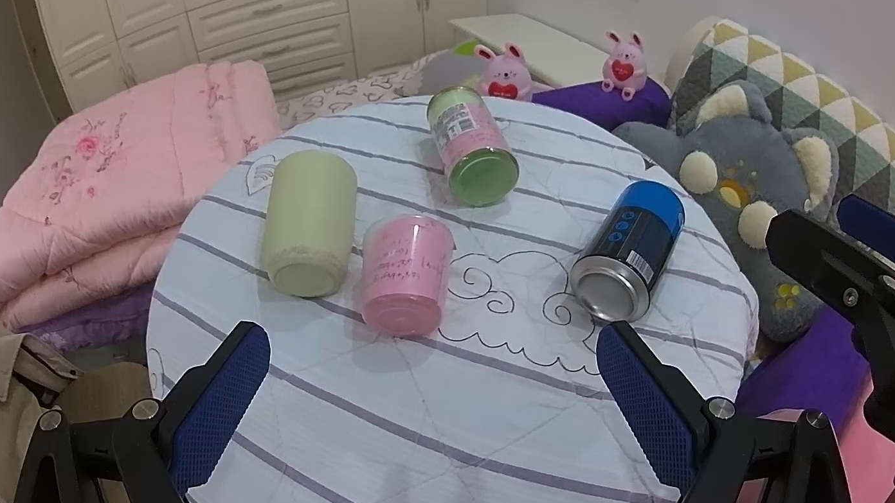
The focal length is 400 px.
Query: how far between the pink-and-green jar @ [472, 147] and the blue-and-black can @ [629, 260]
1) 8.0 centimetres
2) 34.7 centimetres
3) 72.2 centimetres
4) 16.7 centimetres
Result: 4) 16.7 centimetres
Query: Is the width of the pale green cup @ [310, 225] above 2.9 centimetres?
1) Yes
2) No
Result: 1) Yes
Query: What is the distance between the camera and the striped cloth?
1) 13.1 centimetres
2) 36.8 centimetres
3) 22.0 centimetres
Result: 3) 22.0 centimetres
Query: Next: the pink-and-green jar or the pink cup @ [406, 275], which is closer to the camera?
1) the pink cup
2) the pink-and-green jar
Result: 1) the pink cup
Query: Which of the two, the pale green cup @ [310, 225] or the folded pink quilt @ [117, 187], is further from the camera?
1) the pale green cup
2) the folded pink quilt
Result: 2) the folded pink quilt
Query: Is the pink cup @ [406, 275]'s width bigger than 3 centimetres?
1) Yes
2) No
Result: 1) Yes
